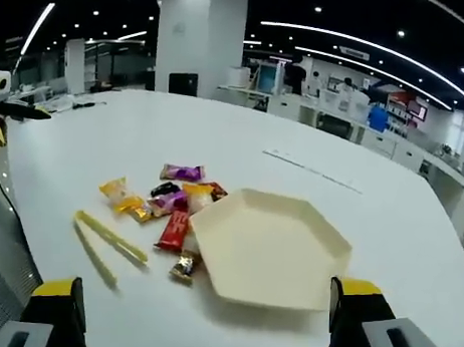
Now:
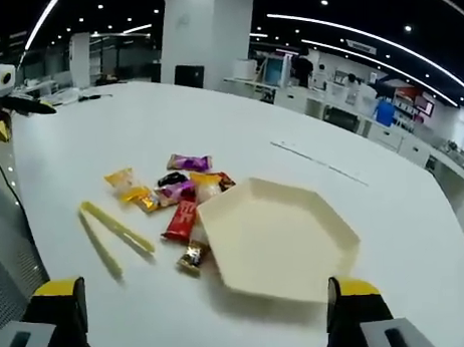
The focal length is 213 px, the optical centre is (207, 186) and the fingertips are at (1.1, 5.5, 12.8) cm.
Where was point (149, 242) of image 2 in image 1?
[142, 251]
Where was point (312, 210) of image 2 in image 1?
[304, 219]
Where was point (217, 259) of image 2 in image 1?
[209, 268]
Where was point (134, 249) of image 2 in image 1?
[128, 259]
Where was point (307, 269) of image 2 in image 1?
[299, 277]
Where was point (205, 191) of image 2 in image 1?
[197, 201]
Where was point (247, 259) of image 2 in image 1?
[239, 268]
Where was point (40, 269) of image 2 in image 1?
[35, 277]
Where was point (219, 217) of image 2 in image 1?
[211, 227]
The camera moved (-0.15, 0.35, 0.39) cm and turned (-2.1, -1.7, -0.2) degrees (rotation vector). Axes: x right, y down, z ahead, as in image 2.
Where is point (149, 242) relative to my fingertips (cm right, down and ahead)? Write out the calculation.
Match in image 1: (142, 251)
Lens distortion: small
With the camera's turn undone = (142, 251) rotated by (2.1, 1.7, 0.2) degrees = (149, 242)
Disparity in x = 149 − 149 = 0 px, too small to triangulate
Estimated depth ≈ 23.2 cm
Right of the camera ≈ -6.7 cm
Down from the camera ≈ 6.4 cm
Offset = (right, down, depth) − fingertips = (-6.7, 6.4, 23.2) − (1.1, 5.5, 12.8) = (-7.8, 0.9, 10.4) cm
Would the fingertips close on that exact spot? no
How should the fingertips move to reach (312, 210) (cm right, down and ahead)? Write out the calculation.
Match in image 1: (304, 219)
Lens distortion: too large to triangulate
Estimated depth ≈ 30.6 cm
Right of the camera ≈ 16.6 cm
Down from the camera ≈ 3.7 cm
Offset = (right, down, depth) − fingertips = (16.6, 3.7, 30.6) − (1.1, 5.5, 12.8) = (15.5, -1.8, 17.8) cm
Would the fingertips close on that exact spot? no
